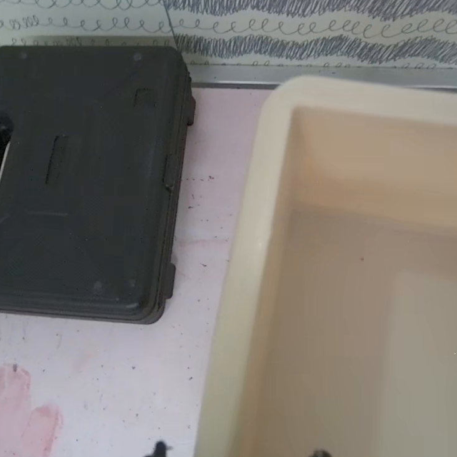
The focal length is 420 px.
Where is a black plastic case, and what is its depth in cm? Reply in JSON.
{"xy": [58, 239], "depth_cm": 33.3}
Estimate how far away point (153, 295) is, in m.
0.33
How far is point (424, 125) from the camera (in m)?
0.09
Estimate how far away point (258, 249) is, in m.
0.08
